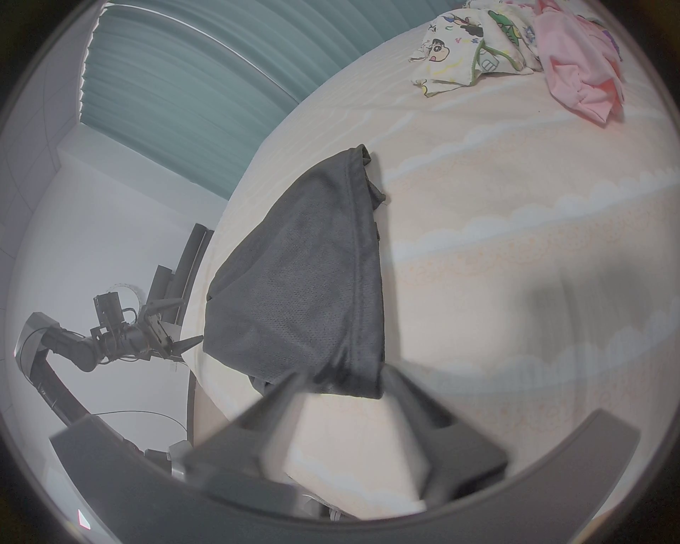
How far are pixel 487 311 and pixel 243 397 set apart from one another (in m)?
0.241

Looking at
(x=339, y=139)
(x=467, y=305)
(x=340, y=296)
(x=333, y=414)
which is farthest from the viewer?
(x=339, y=139)

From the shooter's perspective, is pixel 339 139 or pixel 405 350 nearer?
pixel 405 350

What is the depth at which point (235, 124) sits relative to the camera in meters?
1.270

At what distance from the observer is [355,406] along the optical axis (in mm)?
94

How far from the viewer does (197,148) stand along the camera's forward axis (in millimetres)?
1427

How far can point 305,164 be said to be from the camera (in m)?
0.289

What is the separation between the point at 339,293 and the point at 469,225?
0.099 metres

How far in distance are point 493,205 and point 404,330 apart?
0.090 meters

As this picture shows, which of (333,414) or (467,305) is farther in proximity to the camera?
(333,414)

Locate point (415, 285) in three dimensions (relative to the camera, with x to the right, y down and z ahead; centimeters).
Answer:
(4.4, 0.8, 10.1)

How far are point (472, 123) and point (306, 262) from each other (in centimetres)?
19.1

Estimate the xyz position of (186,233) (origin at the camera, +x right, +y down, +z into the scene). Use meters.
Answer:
(-1.858, -0.470, 1.814)

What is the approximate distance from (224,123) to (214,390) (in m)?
2.062

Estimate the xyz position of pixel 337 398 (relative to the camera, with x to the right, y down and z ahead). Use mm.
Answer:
(-1, 82, 106)

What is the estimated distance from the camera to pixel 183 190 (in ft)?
5.569

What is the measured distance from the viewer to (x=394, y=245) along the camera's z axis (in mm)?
122

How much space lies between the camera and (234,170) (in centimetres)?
179.1

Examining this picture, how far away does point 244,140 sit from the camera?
1445 mm

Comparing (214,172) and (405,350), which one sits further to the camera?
(214,172)

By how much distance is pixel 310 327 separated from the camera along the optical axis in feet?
0.461

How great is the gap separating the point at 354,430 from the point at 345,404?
17mm

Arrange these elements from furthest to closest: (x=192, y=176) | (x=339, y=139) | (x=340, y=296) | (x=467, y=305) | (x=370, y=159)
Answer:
(x=192, y=176) → (x=339, y=139) → (x=370, y=159) → (x=340, y=296) → (x=467, y=305)
